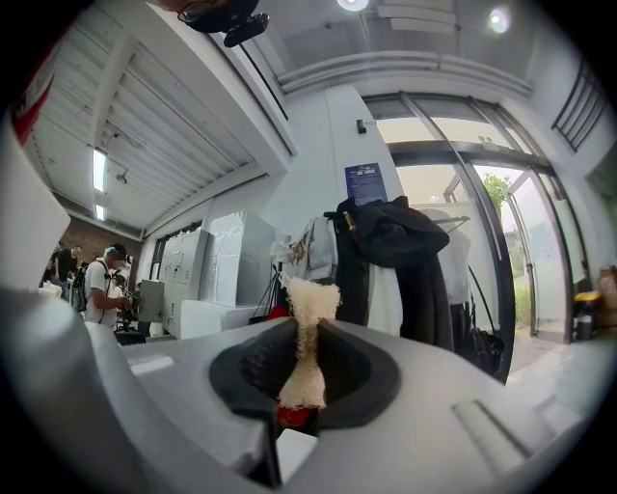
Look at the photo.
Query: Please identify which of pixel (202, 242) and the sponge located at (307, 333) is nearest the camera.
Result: The sponge located at (307, 333) is closer to the camera.
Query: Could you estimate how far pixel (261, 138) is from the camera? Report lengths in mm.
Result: Depth: 1118 mm.
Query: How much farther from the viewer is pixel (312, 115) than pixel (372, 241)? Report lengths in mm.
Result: By about 1259 mm.
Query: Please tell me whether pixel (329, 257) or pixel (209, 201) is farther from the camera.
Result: I think pixel (209, 201).
